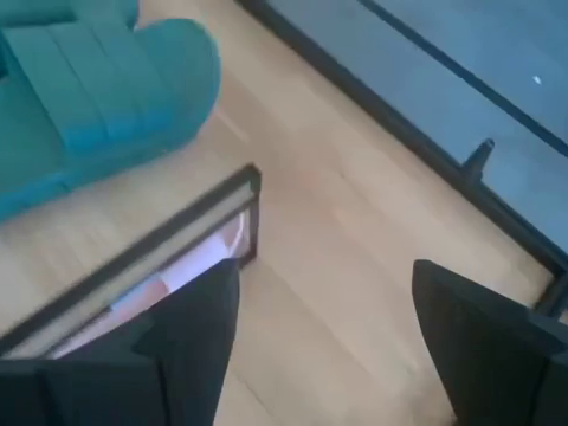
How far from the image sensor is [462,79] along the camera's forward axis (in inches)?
68.20

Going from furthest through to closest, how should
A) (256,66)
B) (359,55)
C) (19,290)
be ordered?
(359,55) → (256,66) → (19,290)

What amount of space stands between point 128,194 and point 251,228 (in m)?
0.11

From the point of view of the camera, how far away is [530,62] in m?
1.82

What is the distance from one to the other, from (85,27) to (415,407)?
16.51 inches

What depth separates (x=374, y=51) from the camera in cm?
174.6

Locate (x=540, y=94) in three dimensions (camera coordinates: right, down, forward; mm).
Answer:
(1194, -555, 1745)

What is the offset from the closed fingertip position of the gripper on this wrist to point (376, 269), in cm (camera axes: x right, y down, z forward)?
(8.8, 4.3, 31.2)

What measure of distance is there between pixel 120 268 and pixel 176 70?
144mm

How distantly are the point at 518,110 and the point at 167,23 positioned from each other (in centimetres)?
182.5

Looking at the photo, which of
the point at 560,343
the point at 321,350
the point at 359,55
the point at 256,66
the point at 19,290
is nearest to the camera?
the point at 560,343

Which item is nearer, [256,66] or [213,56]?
[213,56]

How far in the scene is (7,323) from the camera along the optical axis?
23.5cm

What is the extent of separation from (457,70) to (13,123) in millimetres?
1874

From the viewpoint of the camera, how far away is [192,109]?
0.28 meters

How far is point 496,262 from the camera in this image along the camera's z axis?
439 millimetres

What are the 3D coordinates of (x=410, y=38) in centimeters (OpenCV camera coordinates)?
(59.8, -82.8, 180.2)

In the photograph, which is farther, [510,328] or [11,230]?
[11,230]

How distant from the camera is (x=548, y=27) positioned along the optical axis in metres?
1.94

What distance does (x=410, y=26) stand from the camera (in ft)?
6.01

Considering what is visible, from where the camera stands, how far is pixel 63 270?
0.25m

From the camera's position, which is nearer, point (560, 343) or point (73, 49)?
point (560, 343)

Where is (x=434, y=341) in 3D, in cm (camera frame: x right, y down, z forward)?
(3.7, 3.2, 9.4)

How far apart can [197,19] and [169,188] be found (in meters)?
0.37

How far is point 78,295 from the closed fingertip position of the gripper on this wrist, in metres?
0.17

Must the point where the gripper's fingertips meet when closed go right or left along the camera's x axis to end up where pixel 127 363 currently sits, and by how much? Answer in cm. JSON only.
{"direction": "left", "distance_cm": 3.3}

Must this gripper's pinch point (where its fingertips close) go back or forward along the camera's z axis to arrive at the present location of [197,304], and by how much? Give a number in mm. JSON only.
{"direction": "back", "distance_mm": 33}
